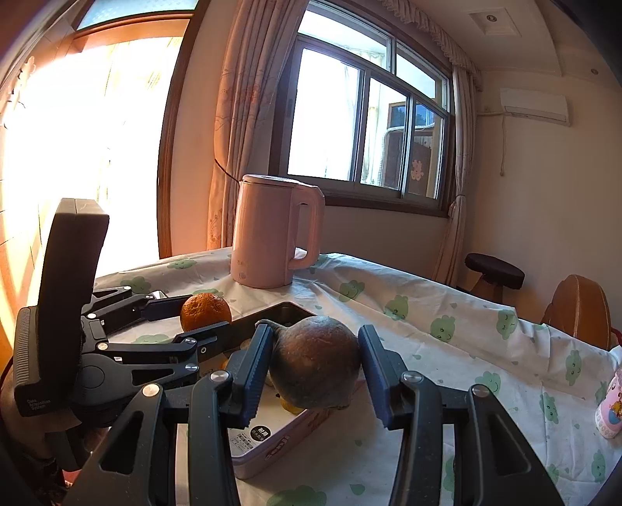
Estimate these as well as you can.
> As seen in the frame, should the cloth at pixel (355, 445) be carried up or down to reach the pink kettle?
up
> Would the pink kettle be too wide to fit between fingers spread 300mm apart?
Nope
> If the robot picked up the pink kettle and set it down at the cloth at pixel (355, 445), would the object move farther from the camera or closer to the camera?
closer
